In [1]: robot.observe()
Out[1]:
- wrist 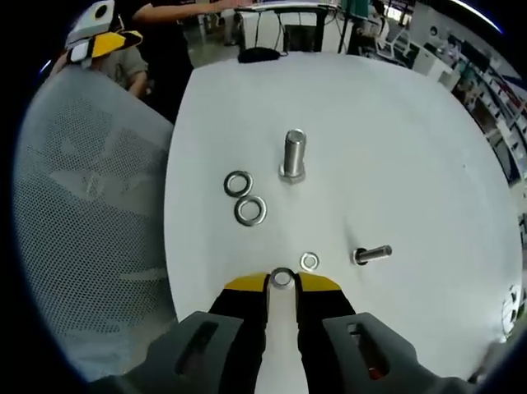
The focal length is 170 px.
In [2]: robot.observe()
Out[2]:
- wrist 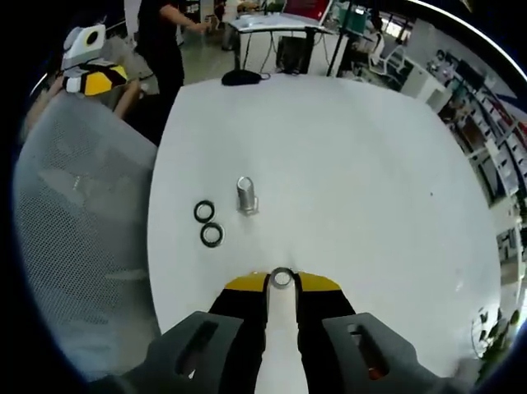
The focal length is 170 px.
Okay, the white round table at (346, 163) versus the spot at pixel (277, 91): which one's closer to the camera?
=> white round table at (346, 163)
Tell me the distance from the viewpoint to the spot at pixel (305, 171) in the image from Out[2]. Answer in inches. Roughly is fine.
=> 11
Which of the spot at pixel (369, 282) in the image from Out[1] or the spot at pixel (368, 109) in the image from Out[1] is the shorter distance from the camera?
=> spot at pixel (369, 282) in the image from Out[1]
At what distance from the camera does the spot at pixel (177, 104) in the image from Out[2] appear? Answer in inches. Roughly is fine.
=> 14
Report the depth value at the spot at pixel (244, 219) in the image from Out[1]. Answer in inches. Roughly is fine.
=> 7
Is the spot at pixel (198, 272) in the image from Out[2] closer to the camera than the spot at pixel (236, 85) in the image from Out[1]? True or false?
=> true
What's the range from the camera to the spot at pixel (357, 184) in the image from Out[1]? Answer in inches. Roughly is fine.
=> 8
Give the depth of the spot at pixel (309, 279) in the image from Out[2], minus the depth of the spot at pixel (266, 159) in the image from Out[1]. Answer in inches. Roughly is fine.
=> -5
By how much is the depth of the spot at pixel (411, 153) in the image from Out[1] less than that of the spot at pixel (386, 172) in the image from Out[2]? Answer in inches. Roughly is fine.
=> 3
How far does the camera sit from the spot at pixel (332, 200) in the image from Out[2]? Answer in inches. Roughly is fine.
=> 11
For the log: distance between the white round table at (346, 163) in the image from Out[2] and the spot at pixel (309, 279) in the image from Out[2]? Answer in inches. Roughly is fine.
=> 10
